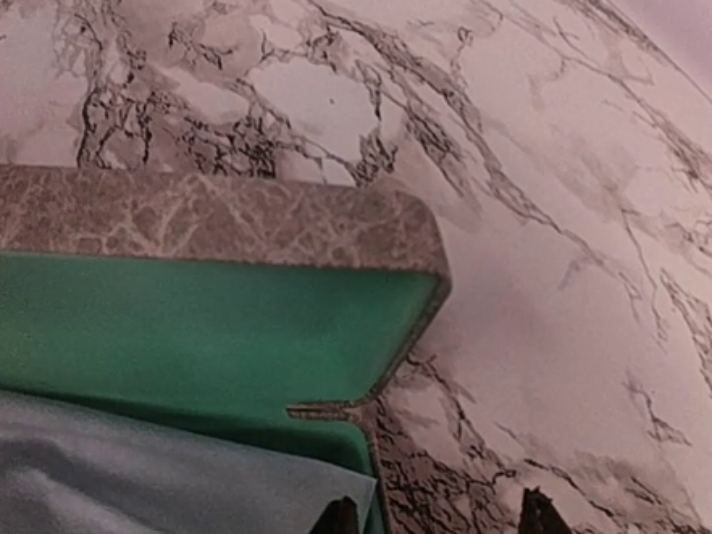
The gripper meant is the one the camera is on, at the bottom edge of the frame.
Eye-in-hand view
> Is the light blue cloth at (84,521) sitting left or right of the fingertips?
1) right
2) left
2) left
